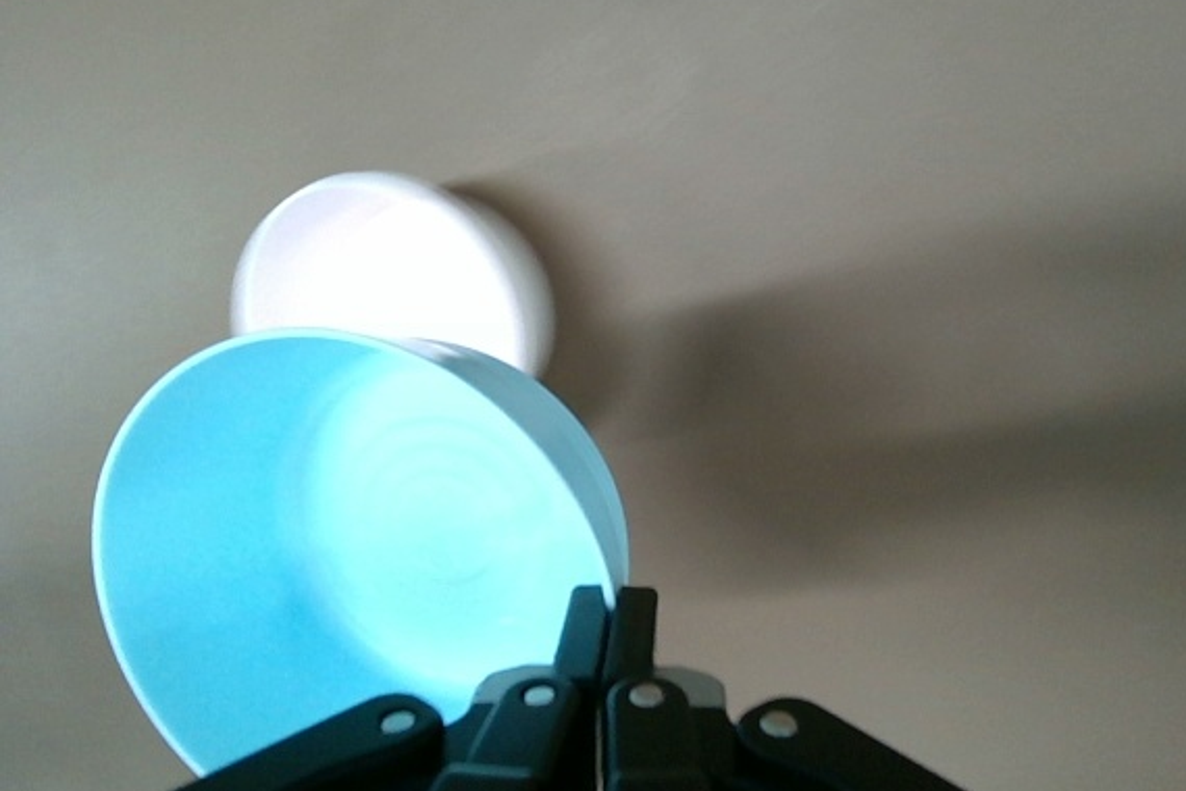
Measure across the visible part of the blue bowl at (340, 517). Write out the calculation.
Physical span ~ 10.9 cm
Edges: (97, 581), (608, 472)
Apparent span = sqrt((608 - 97)**2 + (581 - 472)**2) = 522 px
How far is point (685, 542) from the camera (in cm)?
33.1
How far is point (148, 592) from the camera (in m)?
0.173
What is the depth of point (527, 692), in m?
0.117
